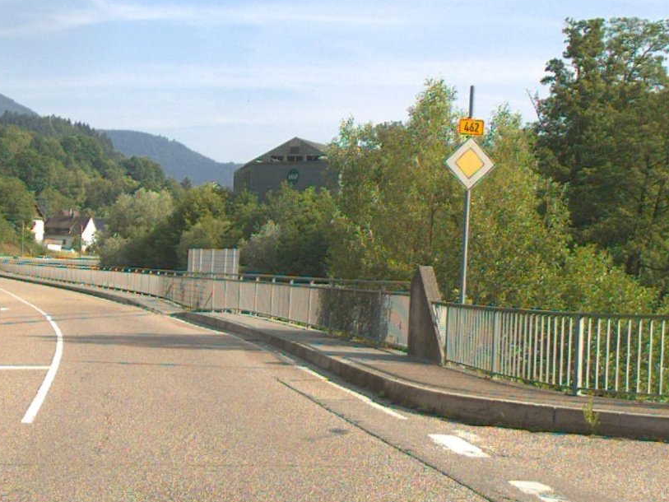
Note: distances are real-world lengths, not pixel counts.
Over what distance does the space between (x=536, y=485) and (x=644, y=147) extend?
223ft

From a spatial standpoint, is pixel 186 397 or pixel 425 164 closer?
pixel 186 397

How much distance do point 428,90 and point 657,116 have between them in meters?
54.2

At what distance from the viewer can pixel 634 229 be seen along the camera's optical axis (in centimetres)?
8100

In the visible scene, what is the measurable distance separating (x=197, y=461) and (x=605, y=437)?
4335mm

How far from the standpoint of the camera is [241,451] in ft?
38.4

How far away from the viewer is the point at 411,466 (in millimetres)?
10931

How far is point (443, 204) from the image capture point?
85.2 ft

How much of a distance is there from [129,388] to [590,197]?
60.0 m

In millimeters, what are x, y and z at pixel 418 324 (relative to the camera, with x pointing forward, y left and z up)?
(21784, -1354, -1143)

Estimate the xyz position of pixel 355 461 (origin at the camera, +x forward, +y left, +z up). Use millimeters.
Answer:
(11242, -172, -1689)

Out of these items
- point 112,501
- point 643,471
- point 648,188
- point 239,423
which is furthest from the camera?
point 648,188

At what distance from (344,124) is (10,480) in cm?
1904

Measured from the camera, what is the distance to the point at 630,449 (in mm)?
12197

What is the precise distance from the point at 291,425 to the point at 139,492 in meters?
4.44

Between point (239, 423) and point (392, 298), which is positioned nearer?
point (239, 423)

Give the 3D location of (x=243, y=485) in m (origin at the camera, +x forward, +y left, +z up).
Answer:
(9.70, 0.66, -1.64)

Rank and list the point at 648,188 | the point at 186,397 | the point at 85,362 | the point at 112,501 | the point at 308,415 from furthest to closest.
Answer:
1. the point at 648,188
2. the point at 85,362
3. the point at 186,397
4. the point at 308,415
5. the point at 112,501

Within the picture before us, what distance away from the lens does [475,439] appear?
42.3ft

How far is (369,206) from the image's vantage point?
28.4 m

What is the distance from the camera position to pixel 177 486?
961 centimetres

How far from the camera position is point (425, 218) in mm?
26026

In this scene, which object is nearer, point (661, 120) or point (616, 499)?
point (616, 499)
